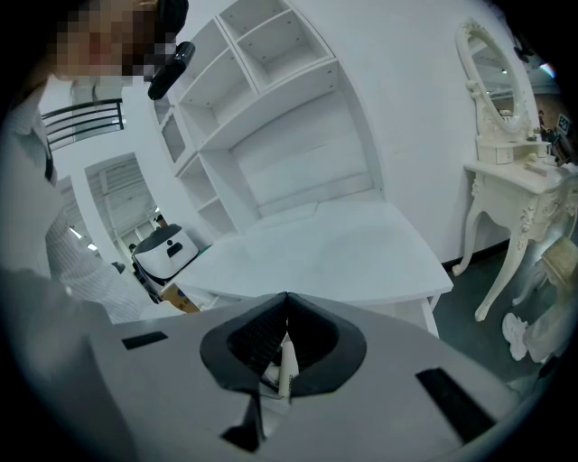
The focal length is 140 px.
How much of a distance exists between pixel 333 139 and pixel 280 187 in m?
0.385

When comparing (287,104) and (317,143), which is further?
(317,143)

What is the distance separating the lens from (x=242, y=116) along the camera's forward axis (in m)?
0.449

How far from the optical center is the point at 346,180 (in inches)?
24.82

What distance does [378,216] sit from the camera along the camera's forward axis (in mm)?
367

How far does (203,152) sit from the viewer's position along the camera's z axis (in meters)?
0.575

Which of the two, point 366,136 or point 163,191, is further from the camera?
point 163,191

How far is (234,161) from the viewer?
765 millimetres

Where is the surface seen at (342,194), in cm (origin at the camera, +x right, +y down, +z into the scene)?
(27.9, -17.6, 66.5)

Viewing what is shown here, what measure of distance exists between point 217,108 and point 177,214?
1223 millimetres

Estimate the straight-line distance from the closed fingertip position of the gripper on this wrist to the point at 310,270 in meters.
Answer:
0.203

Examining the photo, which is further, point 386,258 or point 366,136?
point 366,136

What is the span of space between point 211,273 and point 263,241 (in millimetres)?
240

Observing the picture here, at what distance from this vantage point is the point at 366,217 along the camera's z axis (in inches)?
15.34

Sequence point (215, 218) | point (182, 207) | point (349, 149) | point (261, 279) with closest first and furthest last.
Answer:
point (261, 279)
point (349, 149)
point (215, 218)
point (182, 207)

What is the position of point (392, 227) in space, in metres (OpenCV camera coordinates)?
(0.263, -0.002, 0.298)

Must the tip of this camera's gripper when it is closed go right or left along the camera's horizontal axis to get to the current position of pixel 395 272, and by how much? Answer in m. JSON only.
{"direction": "right", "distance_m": 0.192}

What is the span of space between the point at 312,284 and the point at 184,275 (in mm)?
653

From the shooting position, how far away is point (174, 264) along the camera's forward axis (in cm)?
98.7

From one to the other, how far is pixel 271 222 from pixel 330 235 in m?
0.405

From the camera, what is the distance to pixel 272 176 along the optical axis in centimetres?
76.3

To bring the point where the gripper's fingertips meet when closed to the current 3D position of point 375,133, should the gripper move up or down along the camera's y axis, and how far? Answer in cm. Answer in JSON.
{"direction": "up", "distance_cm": 34.5}

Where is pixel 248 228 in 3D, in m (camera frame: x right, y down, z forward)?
(-0.235, 0.001, 0.789)

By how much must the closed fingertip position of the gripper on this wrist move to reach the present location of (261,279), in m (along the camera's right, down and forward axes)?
(-0.063, 0.078, 0.229)

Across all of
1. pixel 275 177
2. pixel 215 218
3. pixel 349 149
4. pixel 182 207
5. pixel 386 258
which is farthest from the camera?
pixel 182 207

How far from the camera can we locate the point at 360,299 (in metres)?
0.188

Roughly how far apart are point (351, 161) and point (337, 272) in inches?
22.45
